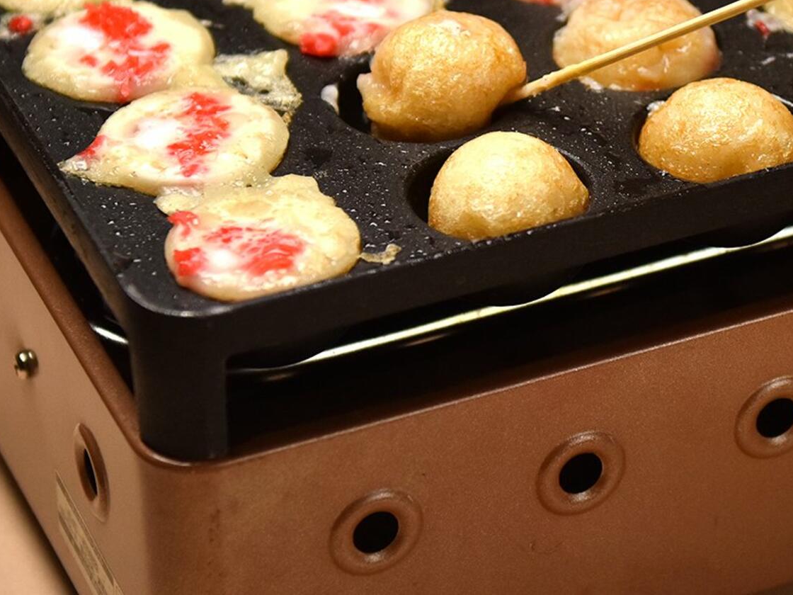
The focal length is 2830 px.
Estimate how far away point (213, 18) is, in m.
0.712
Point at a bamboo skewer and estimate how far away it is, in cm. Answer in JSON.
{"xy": [655, 38], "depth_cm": 65.9}
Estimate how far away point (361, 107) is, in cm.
69.3
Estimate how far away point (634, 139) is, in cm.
67.6
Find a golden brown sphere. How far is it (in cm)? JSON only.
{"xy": [440, 76], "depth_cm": 66.4}
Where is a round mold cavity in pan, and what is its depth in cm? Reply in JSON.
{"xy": [357, 103], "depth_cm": 69.3}
